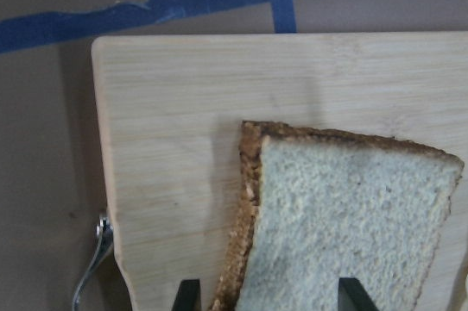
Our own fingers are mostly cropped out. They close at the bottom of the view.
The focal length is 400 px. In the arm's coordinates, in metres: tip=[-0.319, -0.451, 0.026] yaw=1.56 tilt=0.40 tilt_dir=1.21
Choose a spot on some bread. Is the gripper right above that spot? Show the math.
Bread: at (338, 204)
Spot straight below the gripper: (267, 297)
Offset right in the image ≈ 0.030 m
Offset up in the image ≈ 0.036 m
Image right, in the arm's axes = (cos(yaw), sin(yaw)) = (cos(1.56), sin(1.56)) = (0.011, 1.000)
Image up, in the arm's axes = (-sin(yaw), cos(yaw)) = (-1.000, 0.011)
Move = offset right · image right + offset up · image up = 0.030 · (0.011, 1.000) + 0.036 · (-1.000, 0.011) = (-0.036, 0.030) m
New position = tip + move = (-0.319, -0.451) + (-0.036, 0.030) = (-0.355, -0.421) m
Length of the move = √((-0.036)² + 0.030²) = 0.047 m
Lined up (within 0.02 m)? 0.047 ≥ 0.02, so no
